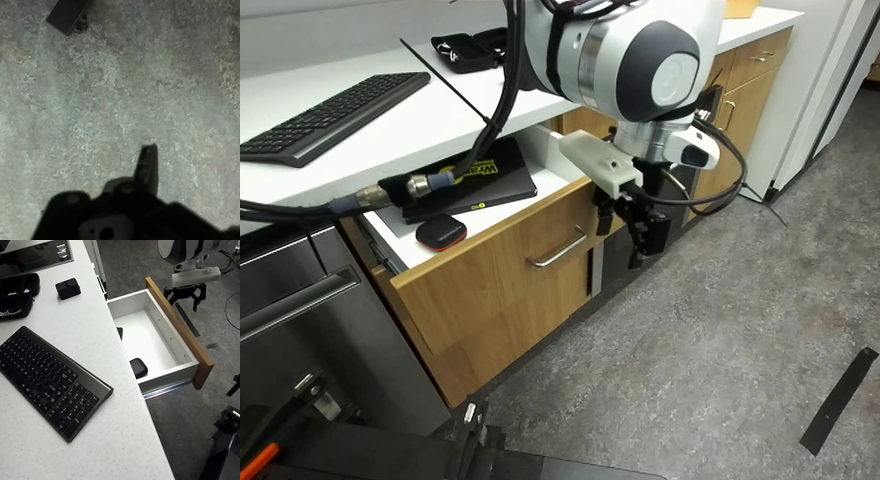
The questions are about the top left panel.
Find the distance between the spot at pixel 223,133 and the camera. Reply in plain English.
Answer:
The distance between the lens and the spot at pixel 223,133 is 86.2 centimetres.
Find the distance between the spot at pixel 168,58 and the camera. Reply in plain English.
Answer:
The distance between the lens and the spot at pixel 168,58 is 87.7 centimetres.
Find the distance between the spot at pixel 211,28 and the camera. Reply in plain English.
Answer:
The distance between the lens and the spot at pixel 211,28 is 83.9 centimetres.
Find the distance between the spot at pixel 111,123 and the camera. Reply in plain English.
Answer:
The distance between the lens and the spot at pixel 111,123 is 93.7 centimetres.
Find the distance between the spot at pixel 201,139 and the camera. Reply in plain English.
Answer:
The distance between the lens and the spot at pixel 201,139 is 87.9 centimetres.
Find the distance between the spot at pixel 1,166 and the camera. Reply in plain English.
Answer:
The distance between the lens and the spot at pixel 1,166 is 103.2 centimetres.
